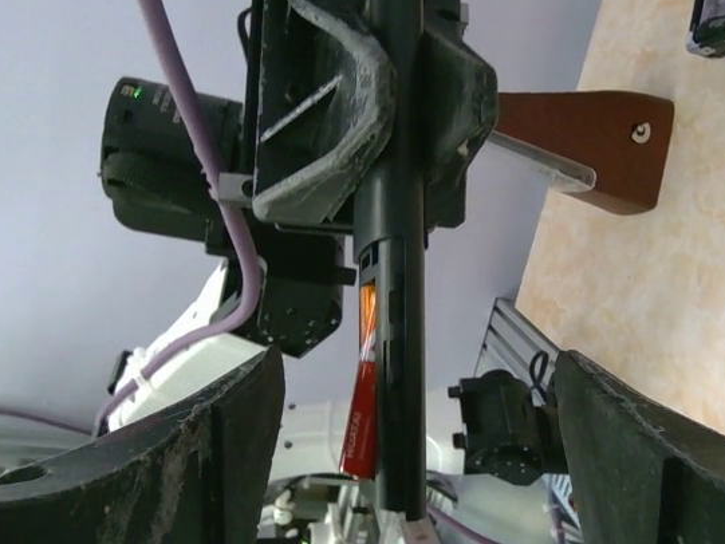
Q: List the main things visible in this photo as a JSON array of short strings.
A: ["black gripper fingers", "robot arm", "black tube with an opening in its side", "red and orange item inside the tube", "purple cable", "brown block", "beige tabletop"]
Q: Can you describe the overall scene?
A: The view looks past dark gripper fingers toward robot arm hardware, where another gripper holds a long black tube with something red and orange showing inside. A purple cable runs along the arm on the left. On the right is a beige surface with a brown block on it, and the background is a plain pale wall.
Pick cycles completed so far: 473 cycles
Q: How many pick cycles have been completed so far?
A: 473 cycles
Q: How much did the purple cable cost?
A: Can't tell from the photo.
Q: what depth is the point near (405, 397) at
A: Approximately 12.7 cm
Q: Find the real distance, not the image one, between the surface at (274, 51) and the surface at (643, 290).
A: Approximately 44.0 cm
Q: Measure the straight-line distance from the point near (405, 397) to the point near (361, 403).
A: Approximately 1.2 cm
